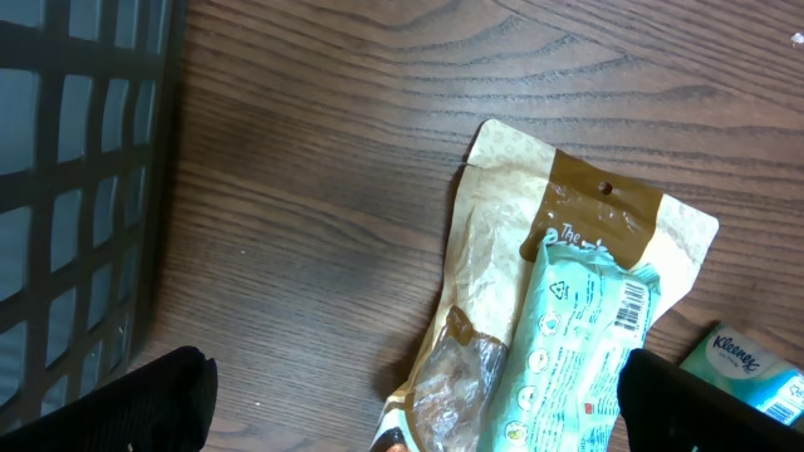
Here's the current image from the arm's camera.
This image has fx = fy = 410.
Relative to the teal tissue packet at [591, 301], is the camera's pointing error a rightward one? No.
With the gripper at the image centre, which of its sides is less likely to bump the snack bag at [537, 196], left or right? Left.
